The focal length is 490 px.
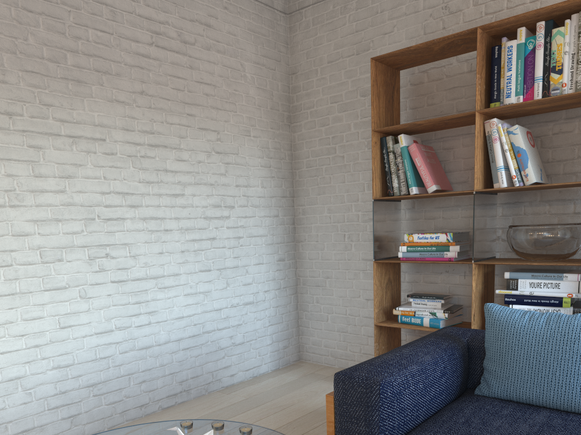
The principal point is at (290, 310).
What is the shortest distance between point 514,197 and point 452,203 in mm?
390

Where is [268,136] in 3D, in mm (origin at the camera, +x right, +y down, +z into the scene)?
(-170, -1346, 3846)

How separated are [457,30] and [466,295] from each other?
1666mm

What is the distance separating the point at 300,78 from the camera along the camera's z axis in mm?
3916

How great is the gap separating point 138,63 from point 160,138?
1.44 ft

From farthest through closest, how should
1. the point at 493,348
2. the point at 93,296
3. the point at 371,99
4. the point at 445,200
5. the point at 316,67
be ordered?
the point at 316,67
the point at 445,200
the point at 371,99
the point at 93,296
the point at 493,348

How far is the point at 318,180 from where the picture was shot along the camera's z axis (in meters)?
3.95

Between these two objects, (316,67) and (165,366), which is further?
(316,67)

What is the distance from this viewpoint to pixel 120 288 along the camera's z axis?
9.81ft

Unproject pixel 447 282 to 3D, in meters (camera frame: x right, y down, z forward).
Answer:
(1.07, -0.18, 3.38)

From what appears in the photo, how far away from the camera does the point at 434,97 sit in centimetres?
324

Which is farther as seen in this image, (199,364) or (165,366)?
(199,364)

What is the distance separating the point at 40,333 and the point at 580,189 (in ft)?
10.1

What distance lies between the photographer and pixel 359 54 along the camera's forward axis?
11.6ft

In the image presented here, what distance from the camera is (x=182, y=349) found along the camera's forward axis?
338 cm

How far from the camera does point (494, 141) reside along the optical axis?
272cm

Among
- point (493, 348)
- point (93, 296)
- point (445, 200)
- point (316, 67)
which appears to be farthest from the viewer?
point (316, 67)

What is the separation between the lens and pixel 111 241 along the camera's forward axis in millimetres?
2925

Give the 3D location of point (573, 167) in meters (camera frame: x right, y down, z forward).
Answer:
(1.60, -0.80, 2.79)

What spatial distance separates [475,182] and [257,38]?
2050 mm

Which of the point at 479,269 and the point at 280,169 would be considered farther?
the point at 280,169

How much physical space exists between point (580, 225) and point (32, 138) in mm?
2882

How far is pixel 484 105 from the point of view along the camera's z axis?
9.05 ft
